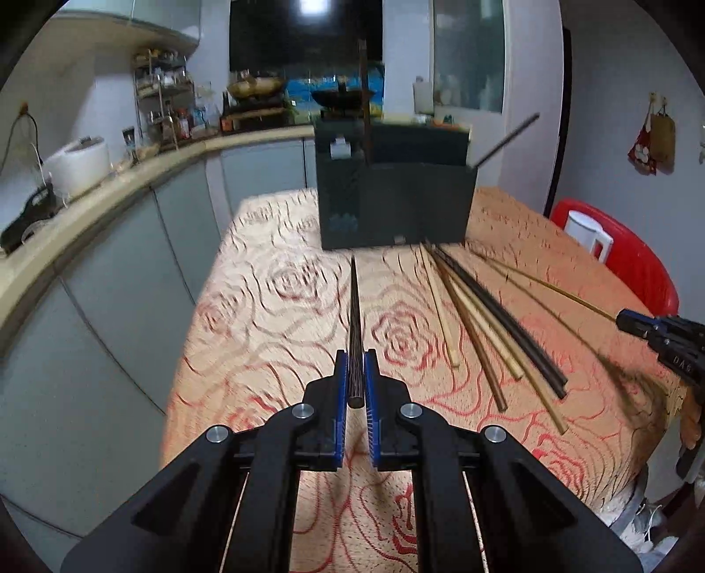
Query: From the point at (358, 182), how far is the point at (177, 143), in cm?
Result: roughly 121.4cm
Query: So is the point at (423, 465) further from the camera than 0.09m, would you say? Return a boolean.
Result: false
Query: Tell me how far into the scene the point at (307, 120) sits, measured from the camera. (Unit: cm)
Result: roughly 118.0cm
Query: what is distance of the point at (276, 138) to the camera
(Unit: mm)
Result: roughly 966mm
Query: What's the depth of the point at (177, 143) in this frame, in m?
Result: roughly 0.956m
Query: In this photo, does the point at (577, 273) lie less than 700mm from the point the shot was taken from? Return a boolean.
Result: true
